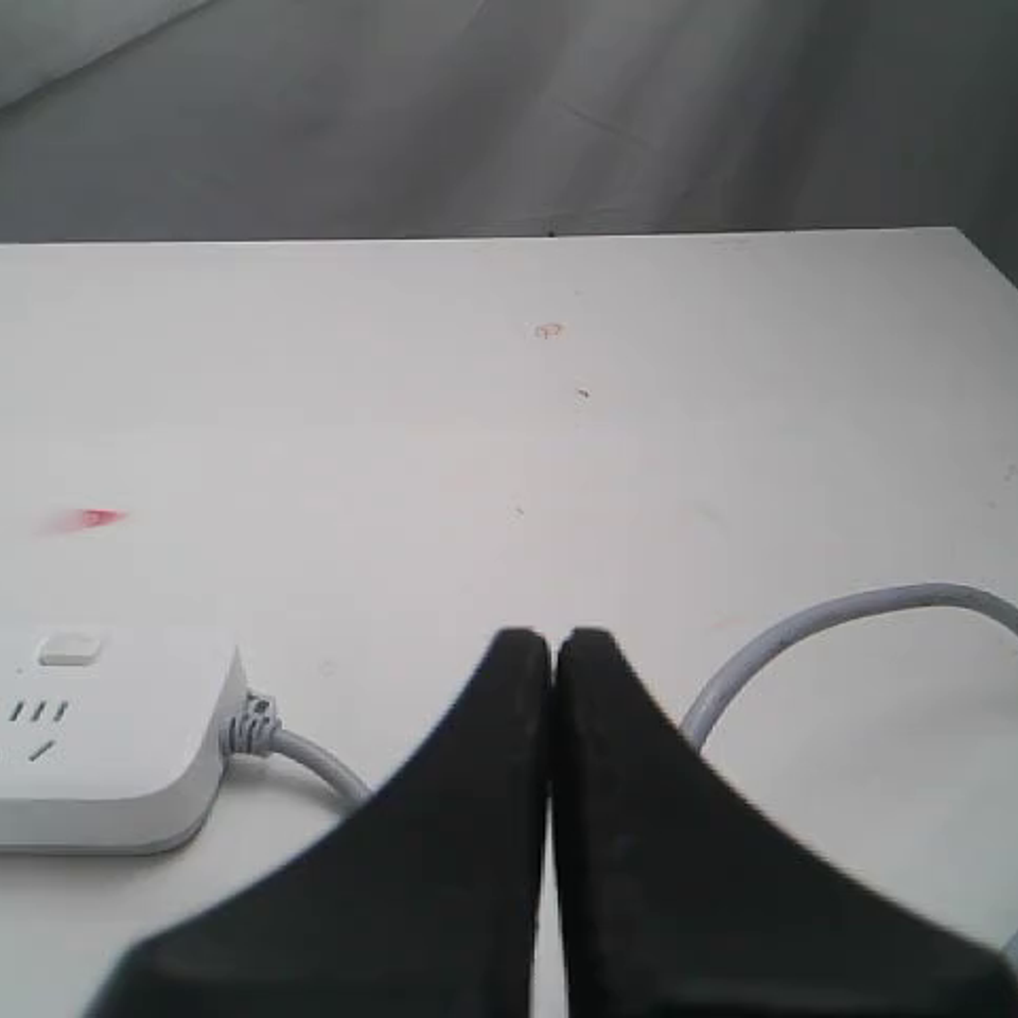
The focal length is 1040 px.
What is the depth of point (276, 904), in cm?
6.2
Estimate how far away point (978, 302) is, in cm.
60.7
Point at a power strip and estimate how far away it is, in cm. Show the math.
Location: (39, 736)
Opposite edges: (51, 851), (54, 626)
Apparent size = √((54 − 51)² + (851 − 626)²) = 225 px
Real size ≈ 7.1 cm
Distance from the camera = focal length × real size / apparent size = 1040 × 7.1 / 225 = 32.8 cm
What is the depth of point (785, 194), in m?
0.986
